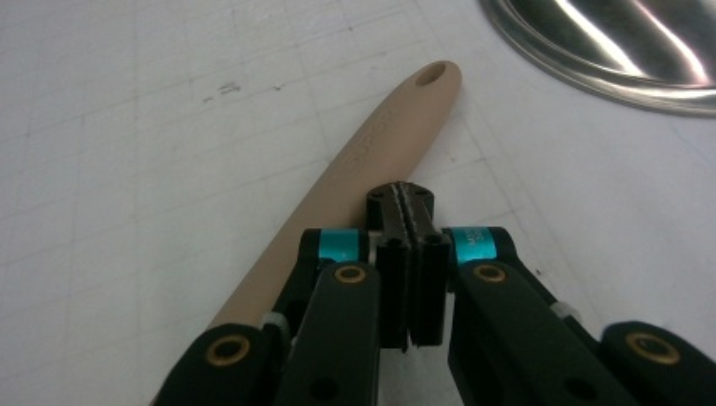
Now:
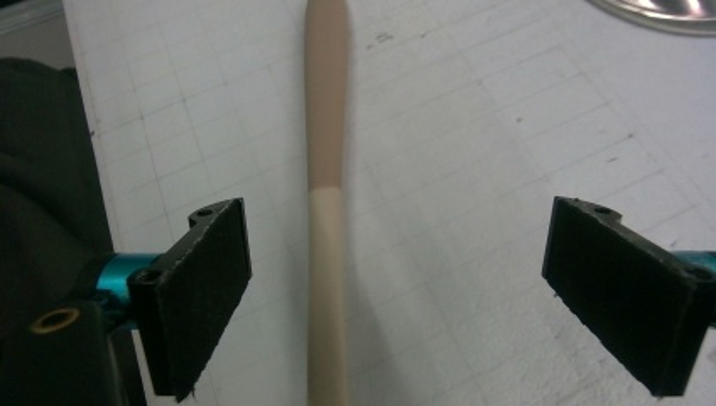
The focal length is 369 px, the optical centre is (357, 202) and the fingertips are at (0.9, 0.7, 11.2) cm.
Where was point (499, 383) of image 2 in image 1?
out of view
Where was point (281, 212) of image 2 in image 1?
out of view
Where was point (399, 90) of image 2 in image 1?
[220, 163]
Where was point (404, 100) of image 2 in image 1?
[220, 178]
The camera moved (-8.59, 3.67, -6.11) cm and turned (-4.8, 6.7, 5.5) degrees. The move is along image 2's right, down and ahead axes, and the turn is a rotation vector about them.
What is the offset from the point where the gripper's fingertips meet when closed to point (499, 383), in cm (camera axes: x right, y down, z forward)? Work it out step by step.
Match in image 1: out of view, so can't triangulate
Depth ≈ 13.4 cm
Right of the camera = (x - centre x) × depth / focal length = (499 - 357) × 13.4 / 369 = 5.2 cm
Down from the camera = (y - centre y) × depth / focal length = (383 - 202) × 13.4 / 369 = 6.6 cm
From the fingertips = (right, down, depth) - fingertips = (5.2, 6.6, 13.4) - (0.9, 0.7, 11.2) = (4.3, 5.9, 2.2) cm
Between the fingers? no
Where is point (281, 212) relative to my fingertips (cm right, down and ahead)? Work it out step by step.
Match in image 1: out of view, so can't triangulate
Depth ≈ 16.4 cm
Right of the camera = (x - centre x) × depth / focal length = (281 - 357) × 16.4 / 369 = -3.4 cm
Down from the camera = (y - centre y) × depth / focal length = (212 - 202) × 16.4 / 369 = 0.4 cm
From the fingertips = (right, down, depth) - fingertips = (-3.4, 0.4, 16.4) - (0.9, 0.7, 11.2) = (-4.3, -0.3, 5.2) cm
Between the fingers? no
